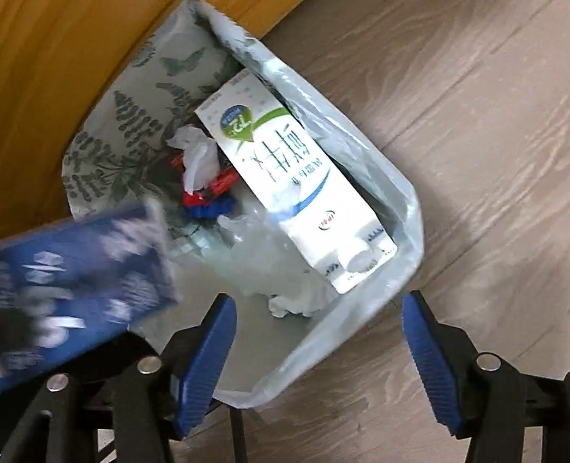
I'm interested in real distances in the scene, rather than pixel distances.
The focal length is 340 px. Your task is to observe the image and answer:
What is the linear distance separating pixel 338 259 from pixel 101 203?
21.4cm

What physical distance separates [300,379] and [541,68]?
45.8 centimetres

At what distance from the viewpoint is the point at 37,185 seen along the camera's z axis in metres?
0.260

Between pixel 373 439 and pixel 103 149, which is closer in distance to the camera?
pixel 103 149

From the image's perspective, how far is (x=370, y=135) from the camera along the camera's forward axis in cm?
33.3

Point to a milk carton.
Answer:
[290, 177]

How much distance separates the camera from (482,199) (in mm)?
294

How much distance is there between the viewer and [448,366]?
0.074 metres

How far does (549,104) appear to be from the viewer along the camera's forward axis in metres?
0.258

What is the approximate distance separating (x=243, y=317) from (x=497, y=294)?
256 millimetres

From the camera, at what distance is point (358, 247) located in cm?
26.6

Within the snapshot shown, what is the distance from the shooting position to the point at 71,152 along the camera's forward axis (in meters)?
0.251

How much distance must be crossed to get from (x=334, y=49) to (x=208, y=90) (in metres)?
0.156

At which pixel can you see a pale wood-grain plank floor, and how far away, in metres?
[541,134], 0.265 metres

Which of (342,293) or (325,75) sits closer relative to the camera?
(342,293)

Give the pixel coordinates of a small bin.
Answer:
(399, 199)

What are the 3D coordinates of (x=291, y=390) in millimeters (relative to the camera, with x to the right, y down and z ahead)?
(4, 195, 380)

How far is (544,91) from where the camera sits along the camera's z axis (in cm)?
25.9

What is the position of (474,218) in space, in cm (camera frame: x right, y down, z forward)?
(18.8, -1.1, 29.7)
